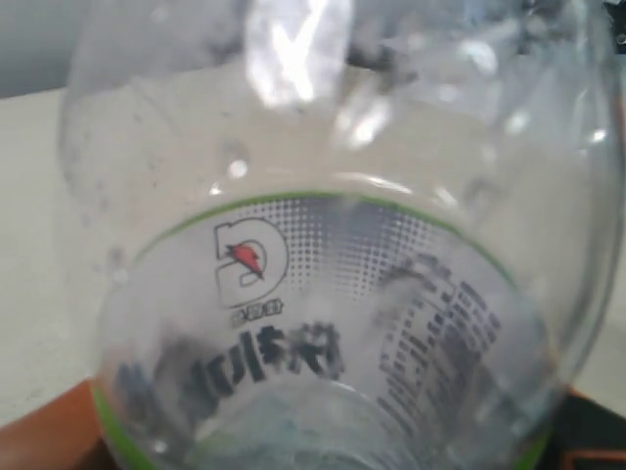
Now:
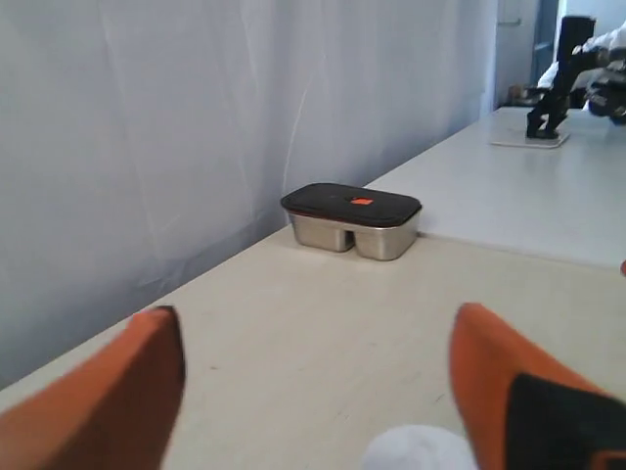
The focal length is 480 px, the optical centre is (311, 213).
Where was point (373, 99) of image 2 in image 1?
out of view
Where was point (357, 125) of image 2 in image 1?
out of view
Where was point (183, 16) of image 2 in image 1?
out of view
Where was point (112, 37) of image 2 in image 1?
out of view
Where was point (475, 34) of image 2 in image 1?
out of view
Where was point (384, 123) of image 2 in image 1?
out of view
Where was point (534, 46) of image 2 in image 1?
out of view
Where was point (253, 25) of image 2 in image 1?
out of view
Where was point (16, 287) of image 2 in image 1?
out of view
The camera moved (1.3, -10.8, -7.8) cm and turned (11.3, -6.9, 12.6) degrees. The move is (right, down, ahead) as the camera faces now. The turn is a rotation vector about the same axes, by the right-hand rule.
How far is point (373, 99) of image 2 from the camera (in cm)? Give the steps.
In image 1: out of view, so can't triangulate
Estimated depth ≈ 114.9 cm
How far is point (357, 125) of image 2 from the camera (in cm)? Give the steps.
In image 1: out of view, so can't triangulate
Estimated depth ≈ 111.8 cm
